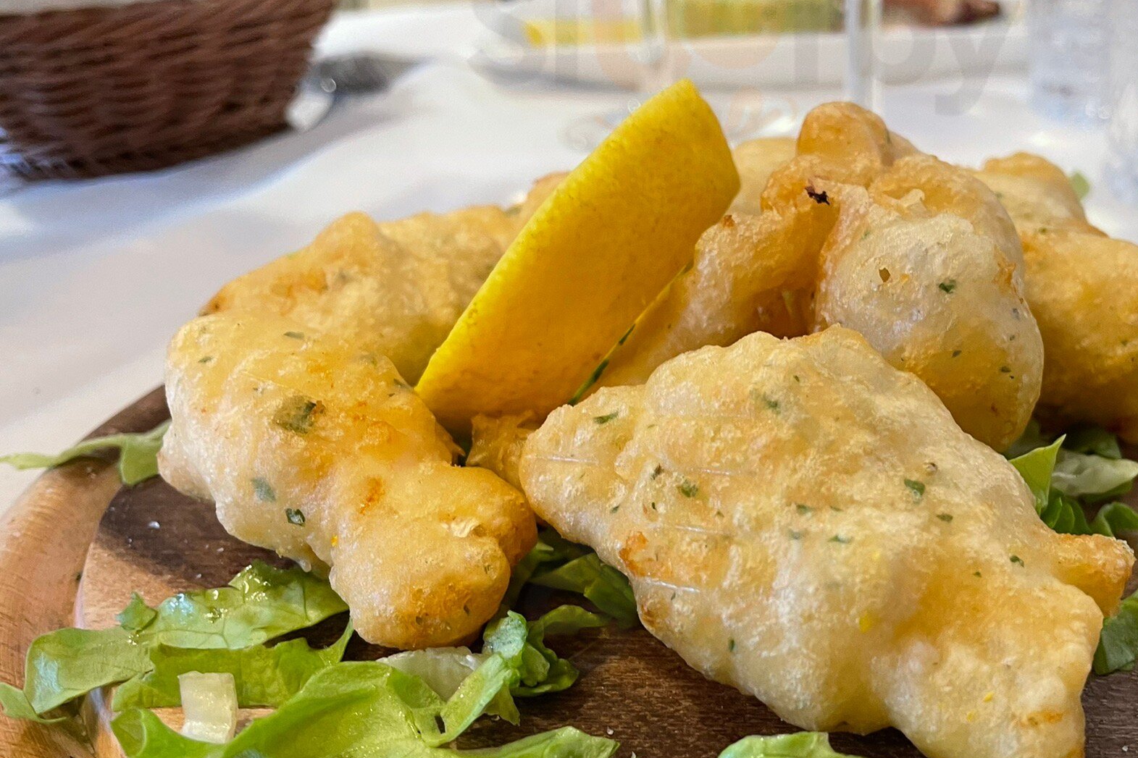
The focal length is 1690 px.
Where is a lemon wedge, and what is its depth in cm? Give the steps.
Pixel: (586, 265)
Edge pixels: (447, 425), (714, 114)
Apparent size = √((714 - 447)² + (425 - 114)²) = 410 px
Actual size ≈ 7.2 cm
Distance from the camera = focal length · actual size / apparent size = 1690 · 7.2 / 410 = 29.7 cm
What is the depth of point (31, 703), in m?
0.262
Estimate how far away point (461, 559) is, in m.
0.266
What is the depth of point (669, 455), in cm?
25.7
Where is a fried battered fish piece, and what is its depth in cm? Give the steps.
Pixel: (837, 551)
Edge pixels: (561, 409), (1082, 685)
Apparent size = √((1082 - 561)² + (685 - 409)²) = 590 px
Actual size ≈ 8.7 cm
Distance from the camera = focal length · actual size / apparent size = 1690 · 8.7 / 590 = 24.9 cm
